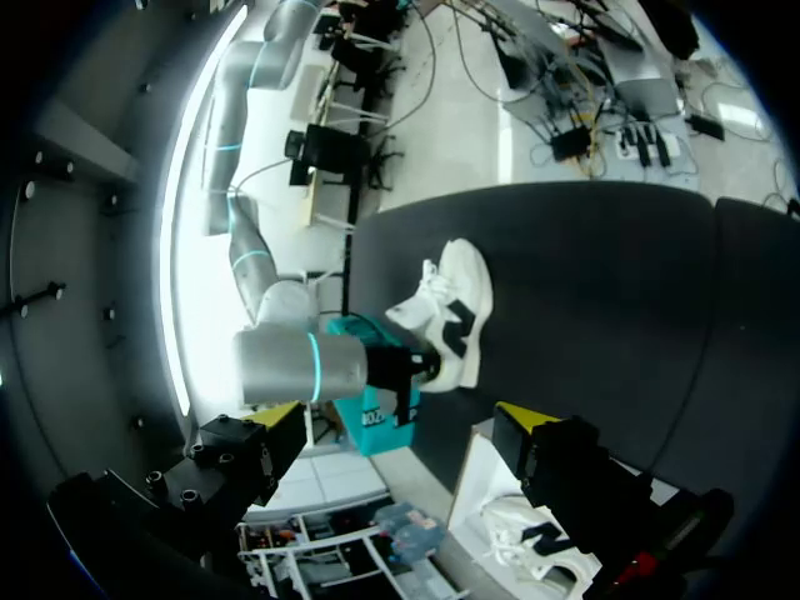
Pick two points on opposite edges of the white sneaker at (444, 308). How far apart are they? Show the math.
True size ≈ 24.4 cm
Edge pixels: (423, 261), (477, 380)
Size in the image = sqrt((477 - 423)^2 + (380 - 261)^2) = 131 px
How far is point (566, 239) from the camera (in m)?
0.32
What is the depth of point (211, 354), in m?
2.77
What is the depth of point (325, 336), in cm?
35.2
